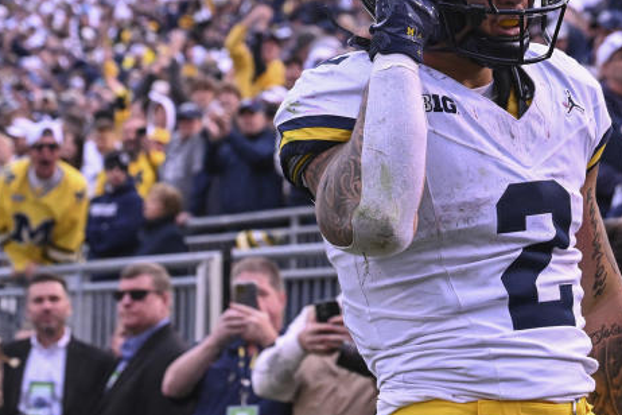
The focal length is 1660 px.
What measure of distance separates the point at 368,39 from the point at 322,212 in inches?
15.2

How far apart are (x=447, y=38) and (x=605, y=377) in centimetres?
82

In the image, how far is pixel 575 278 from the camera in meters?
3.26

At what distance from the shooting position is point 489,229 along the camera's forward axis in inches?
123

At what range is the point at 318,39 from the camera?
1341 centimetres

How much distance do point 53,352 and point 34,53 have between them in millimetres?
17861

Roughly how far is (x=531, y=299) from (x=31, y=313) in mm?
5324

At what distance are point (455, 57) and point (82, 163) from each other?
32.0 feet

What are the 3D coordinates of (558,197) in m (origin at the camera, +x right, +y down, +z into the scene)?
(0.48, -0.02, 3.21)

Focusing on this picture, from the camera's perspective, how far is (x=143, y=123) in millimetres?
12443

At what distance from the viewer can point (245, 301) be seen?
6.88m

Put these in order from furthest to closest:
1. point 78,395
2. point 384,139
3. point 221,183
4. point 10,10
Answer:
1. point 10,10
2. point 221,183
3. point 78,395
4. point 384,139

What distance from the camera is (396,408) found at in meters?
3.17

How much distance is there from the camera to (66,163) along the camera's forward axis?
10883 mm

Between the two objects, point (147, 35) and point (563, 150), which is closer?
point (563, 150)

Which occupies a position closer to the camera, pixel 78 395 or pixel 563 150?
pixel 563 150

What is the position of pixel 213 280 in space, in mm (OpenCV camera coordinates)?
(-509, 383, 8650)

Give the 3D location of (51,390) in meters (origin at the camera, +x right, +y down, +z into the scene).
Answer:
(-1.25, 0.88, 7.97)

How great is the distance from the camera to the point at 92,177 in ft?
42.6

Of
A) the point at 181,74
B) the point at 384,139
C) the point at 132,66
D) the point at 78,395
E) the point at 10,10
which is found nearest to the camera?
the point at 384,139

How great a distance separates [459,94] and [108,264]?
6367 mm

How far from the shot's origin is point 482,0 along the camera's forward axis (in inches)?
126

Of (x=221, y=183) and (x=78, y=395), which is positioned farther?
(x=221, y=183)
